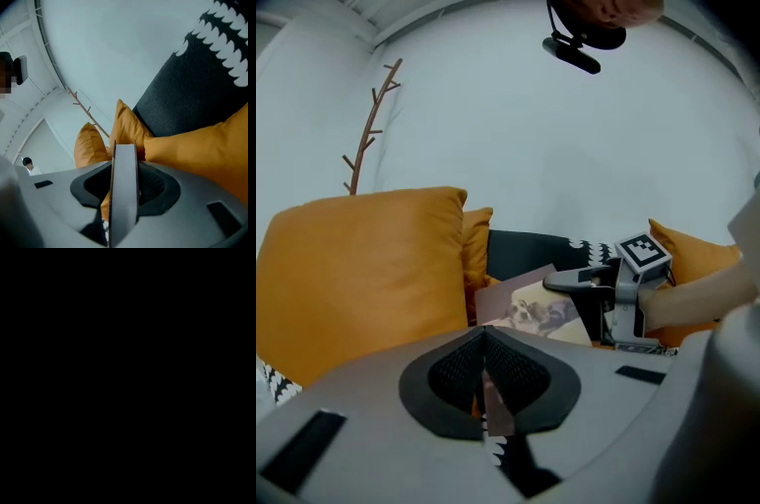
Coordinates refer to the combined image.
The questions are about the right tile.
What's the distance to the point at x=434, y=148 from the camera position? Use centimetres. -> I'd say 56.7 centimetres.
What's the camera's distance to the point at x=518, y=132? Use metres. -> Maybe 0.499 metres.
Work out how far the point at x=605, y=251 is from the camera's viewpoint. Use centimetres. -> Looks like 46.4 centimetres.
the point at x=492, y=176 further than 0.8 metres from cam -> No
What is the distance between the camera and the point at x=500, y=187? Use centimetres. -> Roughly 54.4 centimetres from the viewpoint.
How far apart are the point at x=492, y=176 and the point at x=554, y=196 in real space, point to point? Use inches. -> Close to 9.8 inches.
